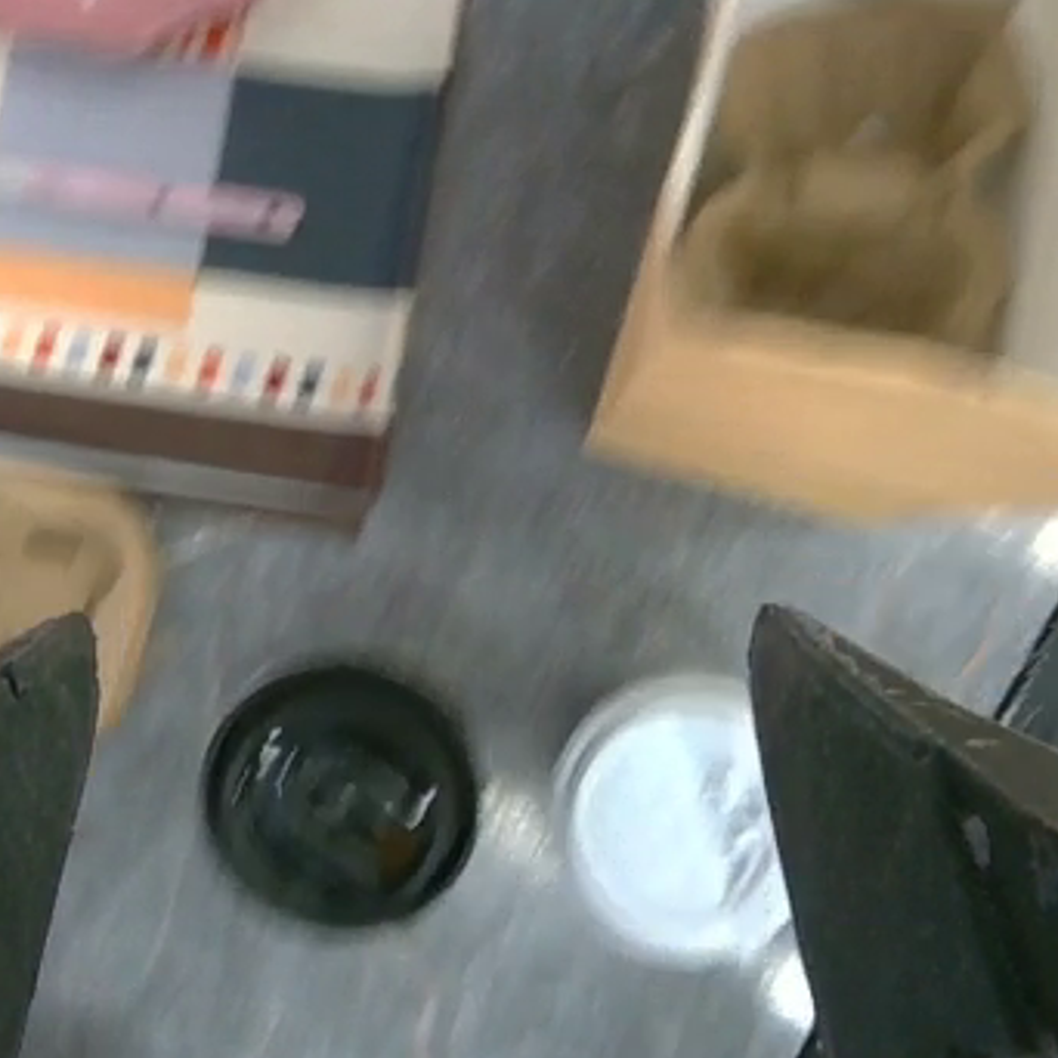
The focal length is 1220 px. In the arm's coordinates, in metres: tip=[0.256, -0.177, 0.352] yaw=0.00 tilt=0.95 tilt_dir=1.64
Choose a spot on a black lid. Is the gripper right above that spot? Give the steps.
Black lid: at (338, 771)
Where the gripper would land: (515, 587)
Gap right in the image ~ -0.050 m
Gap up in the image ~ -0.054 m
Image right, in the arm's axes = (cos(yaw), sin(yaw)) = (cos(0.00), sin(0.00)) = (1.000, 0.000)
Image up, in the arm's axes = (-sin(yaw), cos(yaw)) = (0.000, 1.000)
Move = gap right * image right + gap up * image up = -0.050 * (1.000, 0.000) + (-0.054) * (0.000, 1.000) = (-0.050, -0.054) m
Goal = tip + move = (0.256, -0.177) + (-0.050, -0.054) = (0.206, -0.231) m
Length of the move = sqrt((-0.050)**2 + (-0.054)**2) = 0.074 m
Lined up (within 0.02 m)? 0.074 >= 0.02, so no
